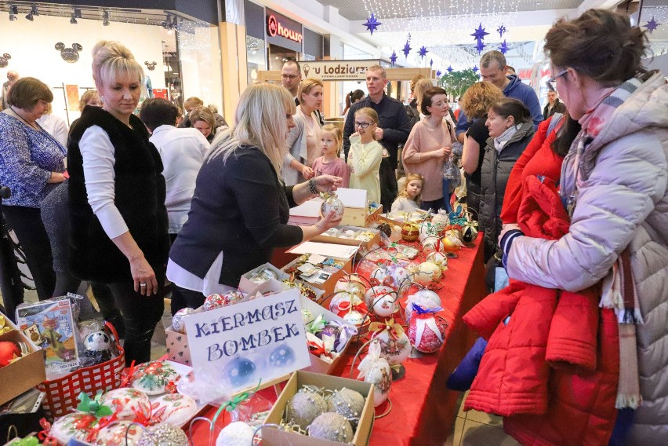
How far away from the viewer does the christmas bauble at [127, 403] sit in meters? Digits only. 1.25
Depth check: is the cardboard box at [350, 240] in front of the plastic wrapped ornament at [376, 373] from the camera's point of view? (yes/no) No.
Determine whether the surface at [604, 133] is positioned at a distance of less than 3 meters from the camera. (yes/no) Yes.
